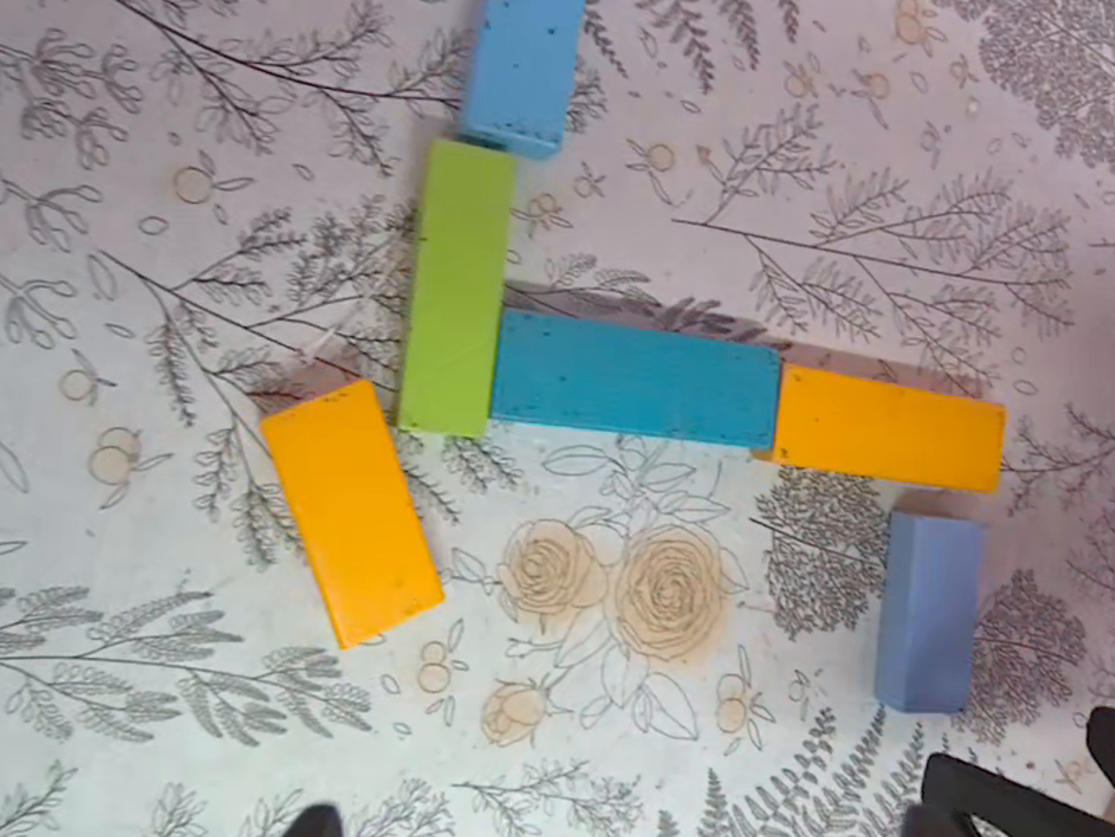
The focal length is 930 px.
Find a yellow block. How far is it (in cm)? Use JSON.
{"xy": [334, 446], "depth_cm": 23.8}
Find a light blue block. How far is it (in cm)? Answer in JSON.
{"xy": [935, 550], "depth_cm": 31.0}
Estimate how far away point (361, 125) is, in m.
0.256
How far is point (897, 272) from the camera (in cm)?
32.3
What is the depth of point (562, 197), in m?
0.278
